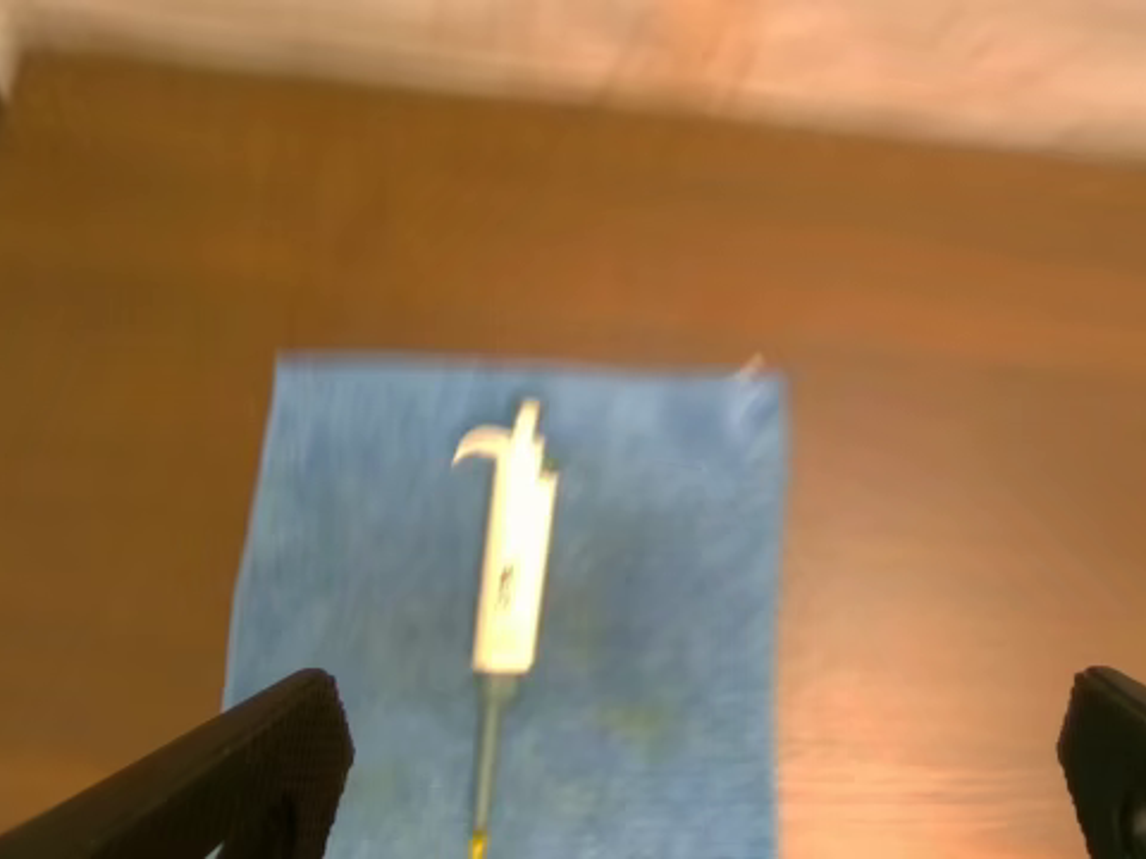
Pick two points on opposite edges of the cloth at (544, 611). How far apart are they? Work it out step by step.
True span ~ 27.2 cm
Edge pixels: (234, 604), (774, 617)
Span in the image = sqrt((774 - 234)**2 + (617 - 604)**2) = 540 px
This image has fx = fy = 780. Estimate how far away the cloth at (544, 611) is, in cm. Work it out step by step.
Depth = focal length * true span / span in the image = 780 * 27.2 / 540 = 39.3 cm
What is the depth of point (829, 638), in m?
0.410
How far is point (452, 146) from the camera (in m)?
0.431
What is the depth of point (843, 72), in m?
0.425
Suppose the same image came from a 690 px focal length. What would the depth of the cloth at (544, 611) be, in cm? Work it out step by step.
Depth = focal length * true span / span in the image = 690 * 27.2 / 540 = 34.8 cm
